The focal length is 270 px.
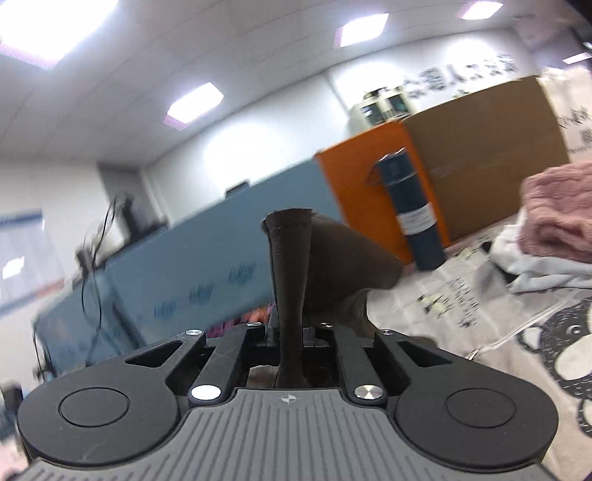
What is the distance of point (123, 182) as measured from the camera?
11.719 feet

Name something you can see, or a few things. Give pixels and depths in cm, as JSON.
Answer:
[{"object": "brown garment", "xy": [291, 266], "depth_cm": 8.3}]

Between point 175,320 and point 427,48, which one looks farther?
point 427,48

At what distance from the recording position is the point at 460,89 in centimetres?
328.5

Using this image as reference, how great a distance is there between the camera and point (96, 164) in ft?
9.928

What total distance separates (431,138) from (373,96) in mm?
3491

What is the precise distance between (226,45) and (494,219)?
2709 millimetres

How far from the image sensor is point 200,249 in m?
0.503

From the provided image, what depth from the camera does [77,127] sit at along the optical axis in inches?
79.90

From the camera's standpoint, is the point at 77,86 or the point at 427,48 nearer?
the point at 77,86

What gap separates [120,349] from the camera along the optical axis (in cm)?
51.5

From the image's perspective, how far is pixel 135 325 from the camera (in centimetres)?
49.8

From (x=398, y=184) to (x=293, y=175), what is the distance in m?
0.193

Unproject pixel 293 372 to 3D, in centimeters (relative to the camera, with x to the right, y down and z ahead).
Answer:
(0.2, 4.4, 9.0)

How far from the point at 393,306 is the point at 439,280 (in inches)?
3.58

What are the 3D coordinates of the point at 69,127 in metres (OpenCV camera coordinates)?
(-2.192, -1.196, 1.928)

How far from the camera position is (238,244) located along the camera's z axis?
508 mm

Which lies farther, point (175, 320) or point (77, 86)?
point (77, 86)
